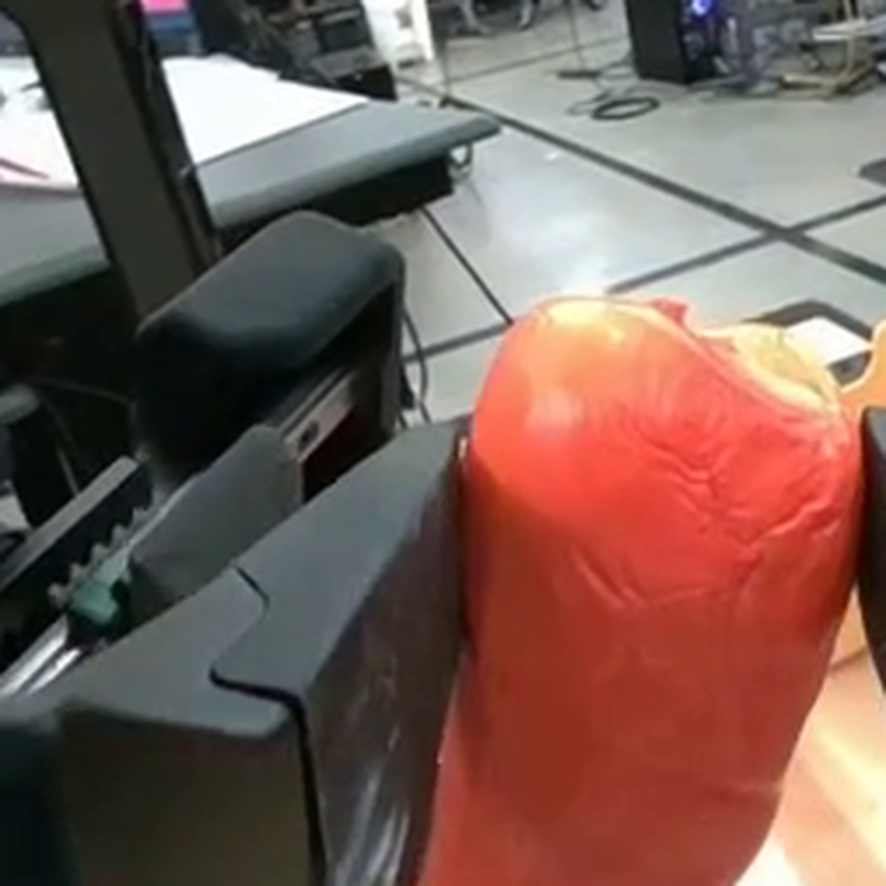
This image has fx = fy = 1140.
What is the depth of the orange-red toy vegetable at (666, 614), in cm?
9.6
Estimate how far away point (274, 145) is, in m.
1.04
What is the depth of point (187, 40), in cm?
126.8
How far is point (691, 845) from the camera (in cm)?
9.7
